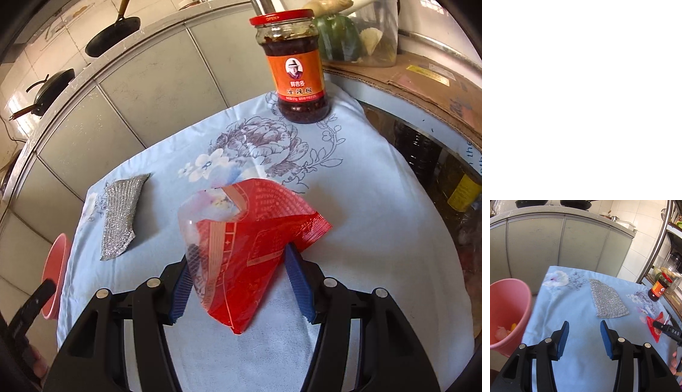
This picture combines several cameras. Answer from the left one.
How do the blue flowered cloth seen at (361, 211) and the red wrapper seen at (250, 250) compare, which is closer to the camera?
The red wrapper.

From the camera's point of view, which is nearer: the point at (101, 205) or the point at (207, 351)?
The point at (207, 351), it seems.

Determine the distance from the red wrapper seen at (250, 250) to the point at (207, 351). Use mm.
86 mm or so.

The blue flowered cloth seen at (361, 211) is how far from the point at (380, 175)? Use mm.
roughly 40 mm

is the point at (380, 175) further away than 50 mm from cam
Yes.

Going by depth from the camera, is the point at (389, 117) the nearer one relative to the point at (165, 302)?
No.

